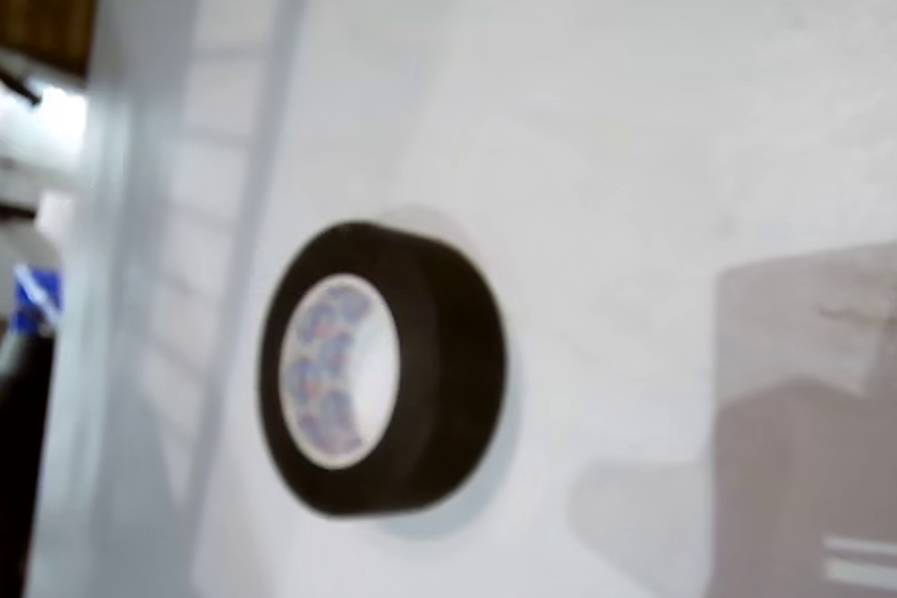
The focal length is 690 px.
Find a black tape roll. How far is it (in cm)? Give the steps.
Position in the image: (412, 464)
Edge pixels: (383, 228), (383, 511)
Apparent size = 511 − 228 = 283 px
Actual size ≈ 6.0 cm
Depth = focal length × actual size / apparent size = 690 × 6.0 / 283 = 14.6 cm
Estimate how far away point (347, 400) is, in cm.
18.1
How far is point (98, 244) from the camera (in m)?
0.363
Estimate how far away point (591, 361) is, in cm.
12.2
